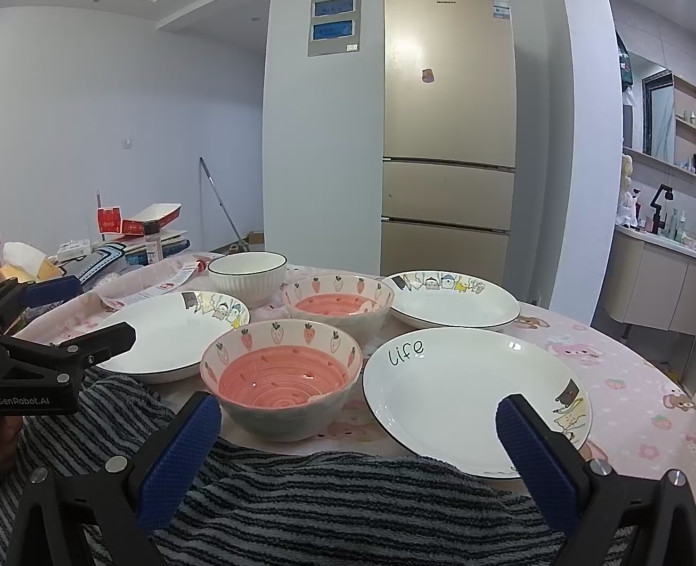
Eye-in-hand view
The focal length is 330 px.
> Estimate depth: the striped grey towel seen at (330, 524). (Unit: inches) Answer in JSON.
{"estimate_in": 4.8}
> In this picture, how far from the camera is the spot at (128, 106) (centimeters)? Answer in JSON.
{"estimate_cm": 195.4}
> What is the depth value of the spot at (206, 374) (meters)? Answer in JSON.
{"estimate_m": 0.211}
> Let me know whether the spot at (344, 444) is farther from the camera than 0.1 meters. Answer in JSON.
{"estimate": true}
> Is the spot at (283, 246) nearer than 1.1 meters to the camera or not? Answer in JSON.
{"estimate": false}
